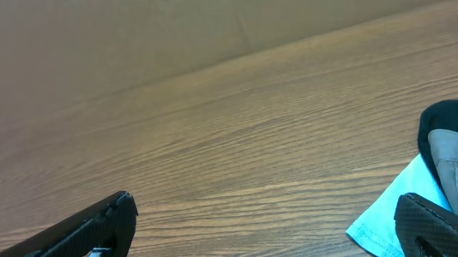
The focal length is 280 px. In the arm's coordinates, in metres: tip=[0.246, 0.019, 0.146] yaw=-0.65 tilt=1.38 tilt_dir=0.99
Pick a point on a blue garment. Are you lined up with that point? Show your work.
Blue garment: at (371, 230)
Spot straight below the gripper: below the picture
Gap right in the picture ≈ 0.044 m
Gap up in the picture ≈ 0.070 m
Picture right, in the arm's axes = (cos(yaw), sin(yaw)) = (cos(-0.65), sin(-0.65)) = (0.796, -0.605)
Picture up, in the arm's axes = (-sin(yaw), cos(yaw)) = (0.605, 0.796)
Move = gap right × picture right + gap up × picture up = 0.044 × (0.796, -0.605) + 0.070 × (0.605, 0.796) = (0.077, 0.029) m
Target = tip + move = (0.246, 0.019) + (0.077, 0.029) = (0.323, 0.048) m
Distance to move = √(0.077² + 0.029²) = 0.082 m
Lined up (within 0.02 m)? 0.082 ≥ 0.02, so no
